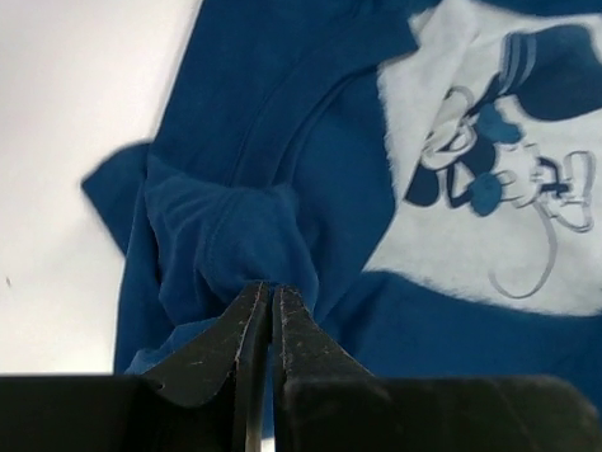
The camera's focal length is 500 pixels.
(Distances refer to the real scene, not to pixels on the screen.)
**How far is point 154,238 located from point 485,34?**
The actual distance between point 154,238 and point 485,34 is close to 0.220 m.

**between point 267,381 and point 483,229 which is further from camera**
From the camera's viewpoint, the farther of point 267,381 and point 483,229 is point 483,229.

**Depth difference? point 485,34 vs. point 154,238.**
How much farther point 485,34 is than point 154,238 from the camera: 0.045 m.

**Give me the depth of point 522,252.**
The distance between the camera and point 522,252 comes out to 0.280 m.

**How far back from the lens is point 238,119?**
The distance between the lens and point 238,119 is 0.266 m.

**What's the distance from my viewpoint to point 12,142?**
Measured from the camera, point 12,142 is 0.266 m away.

